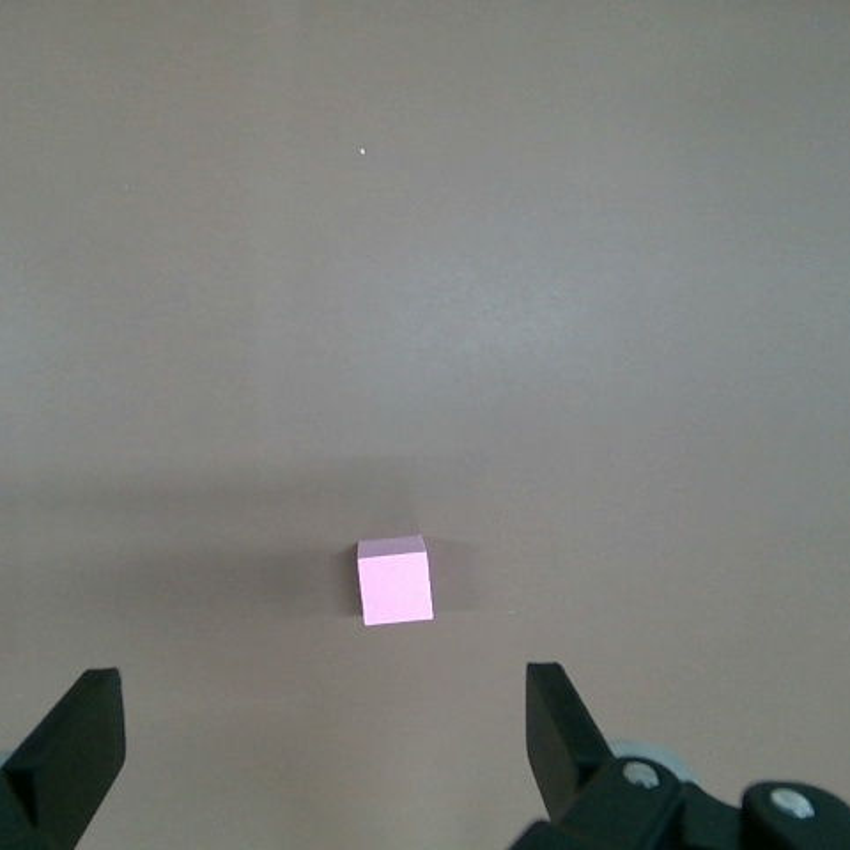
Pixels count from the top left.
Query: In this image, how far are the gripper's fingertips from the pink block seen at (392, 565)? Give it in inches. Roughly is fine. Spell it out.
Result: seventeen inches
